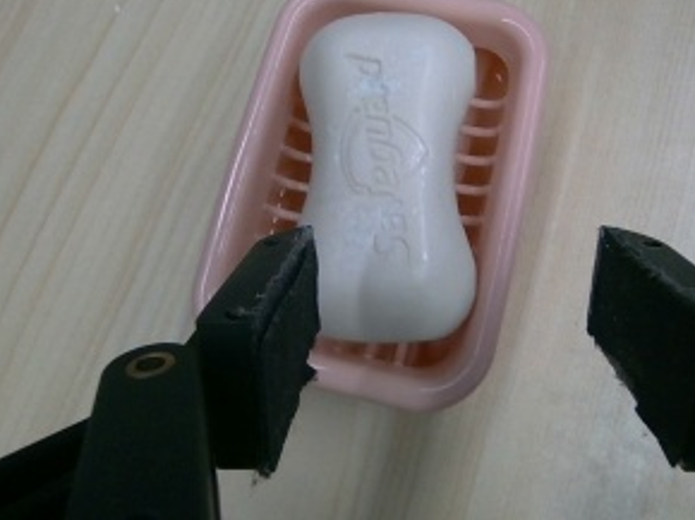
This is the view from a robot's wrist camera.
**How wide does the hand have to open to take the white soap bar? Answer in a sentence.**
Measured across, the white soap bar comes to 3.7 cm.

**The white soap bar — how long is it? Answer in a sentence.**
The real-world length of the white soap bar comes to approximately 8.7 cm.

